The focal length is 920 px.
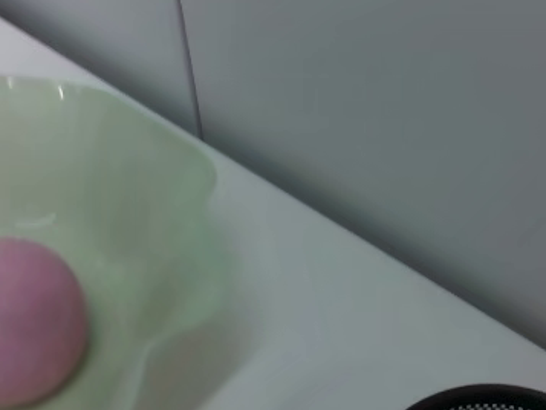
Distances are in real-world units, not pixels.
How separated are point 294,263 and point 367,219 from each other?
0.145ft

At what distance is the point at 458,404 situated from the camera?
0.885ft

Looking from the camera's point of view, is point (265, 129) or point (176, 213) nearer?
point (176, 213)

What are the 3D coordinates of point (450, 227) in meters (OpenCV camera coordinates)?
(0.078, 0.010, 0.404)

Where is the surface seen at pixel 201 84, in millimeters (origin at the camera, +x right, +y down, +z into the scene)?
(-37, -62, 489)

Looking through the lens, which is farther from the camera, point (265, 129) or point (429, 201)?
point (265, 129)

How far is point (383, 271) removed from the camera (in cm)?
42.6

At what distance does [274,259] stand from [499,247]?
0.352 feet

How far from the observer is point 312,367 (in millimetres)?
394

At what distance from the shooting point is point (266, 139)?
474 millimetres

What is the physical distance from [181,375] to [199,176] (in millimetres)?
85

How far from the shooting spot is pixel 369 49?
0.375m

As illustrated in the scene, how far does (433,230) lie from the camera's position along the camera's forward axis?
415mm

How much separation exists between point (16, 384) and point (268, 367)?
10.0 centimetres

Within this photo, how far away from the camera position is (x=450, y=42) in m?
0.340

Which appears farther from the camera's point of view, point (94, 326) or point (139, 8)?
point (139, 8)

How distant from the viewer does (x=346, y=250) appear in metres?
0.437

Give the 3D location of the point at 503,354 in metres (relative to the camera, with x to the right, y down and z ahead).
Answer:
(0.099, 0.064, 0.390)

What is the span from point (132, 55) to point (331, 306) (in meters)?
0.196

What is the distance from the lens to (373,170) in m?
0.422

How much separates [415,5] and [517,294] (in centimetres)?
13.8
